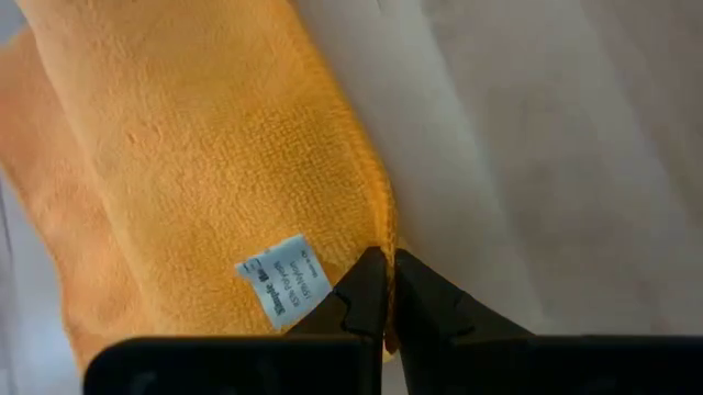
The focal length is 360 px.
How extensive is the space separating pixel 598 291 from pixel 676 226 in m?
0.03

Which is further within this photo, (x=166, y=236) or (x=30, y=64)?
(x=30, y=64)

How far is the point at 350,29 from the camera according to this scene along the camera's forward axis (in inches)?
5.08

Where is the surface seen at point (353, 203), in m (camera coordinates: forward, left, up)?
(0.119, 0.001, -0.001)

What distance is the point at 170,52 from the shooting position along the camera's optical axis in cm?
13.8

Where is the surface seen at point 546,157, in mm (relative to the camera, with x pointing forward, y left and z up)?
(108, -59, 13)

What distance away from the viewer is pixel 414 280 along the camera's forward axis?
81 mm

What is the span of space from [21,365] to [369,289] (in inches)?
7.58

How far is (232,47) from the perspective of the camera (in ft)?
0.44

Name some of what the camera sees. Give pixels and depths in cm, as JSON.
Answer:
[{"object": "white label", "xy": [283, 281], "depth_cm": 11.8}]

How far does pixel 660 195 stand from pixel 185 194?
15.3 centimetres

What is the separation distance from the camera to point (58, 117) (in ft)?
0.53

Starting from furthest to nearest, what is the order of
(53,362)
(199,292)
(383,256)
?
1. (53,362)
2. (199,292)
3. (383,256)

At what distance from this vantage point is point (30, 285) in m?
0.17

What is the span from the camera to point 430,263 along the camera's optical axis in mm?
116

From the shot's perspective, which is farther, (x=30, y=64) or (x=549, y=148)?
(x=30, y=64)

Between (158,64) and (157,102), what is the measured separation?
0.051ft

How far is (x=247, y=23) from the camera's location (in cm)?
13.4
